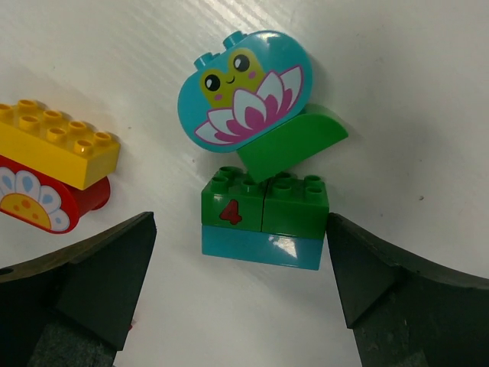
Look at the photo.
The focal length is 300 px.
Would a person facing the camera need to reach to their left to get the yellow brick at <58, 147>?
Answer: no
To set a cup down right next to the yellow brick at <58, 147>, which side of the image should it go on, right or left?
Answer: left
Compared with the yellow brick at <58, 147>, does the green brick at <296, 210> have more room between it and the photo's bottom edge?
Answer: no
